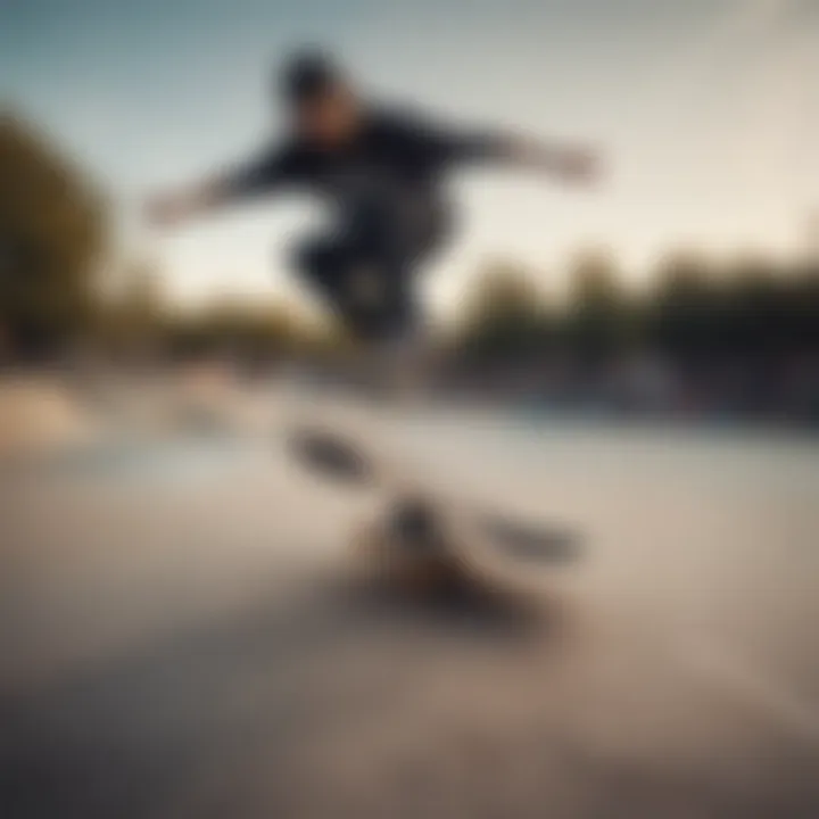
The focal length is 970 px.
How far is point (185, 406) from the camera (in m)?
3.061
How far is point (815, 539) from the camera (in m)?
2.914
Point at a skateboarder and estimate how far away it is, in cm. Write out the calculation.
Location: (365, 192)
Endpoints: (150, 199), (590, 179)
Span in the image = √((590 − 150)² + (199 − 179)²) = 440 px
Actual span ≈ 137.0 cm
Depth = focal length × actual span / span in the image = 970 × 137.0 / 440 = 302.0 cm
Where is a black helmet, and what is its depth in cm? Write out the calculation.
Location: (307, 76)
Endpoints: (280, 92), (333, 63)
Span in the image = √((333 − 280)² + (92 − 63)²) = 60 px
Actual span ≈ 19.2 cm
Depth = focal length × actual span / span in the image = 970 × 19.2 / 60 = 310.4 cm
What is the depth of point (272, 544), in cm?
299.5
